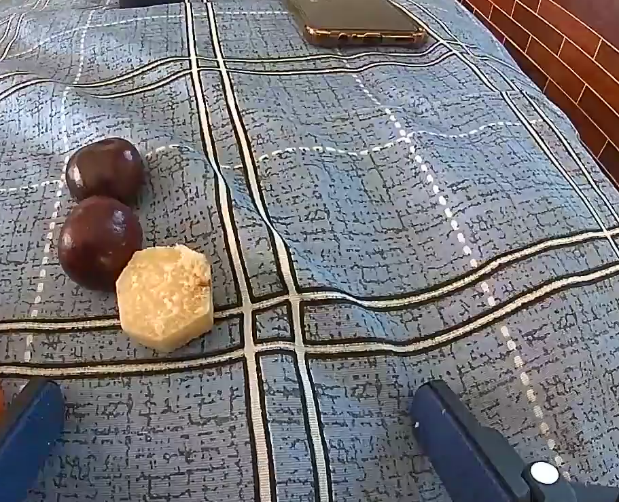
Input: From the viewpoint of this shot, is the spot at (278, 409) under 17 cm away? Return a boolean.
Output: true
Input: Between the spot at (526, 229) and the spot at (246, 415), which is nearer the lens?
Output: the spot at (246, 415)
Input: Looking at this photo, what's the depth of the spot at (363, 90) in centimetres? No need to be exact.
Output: 20 cm
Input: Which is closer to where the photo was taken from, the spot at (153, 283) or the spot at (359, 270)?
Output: the spot at (153, 283)
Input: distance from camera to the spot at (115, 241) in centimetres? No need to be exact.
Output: 11 cm
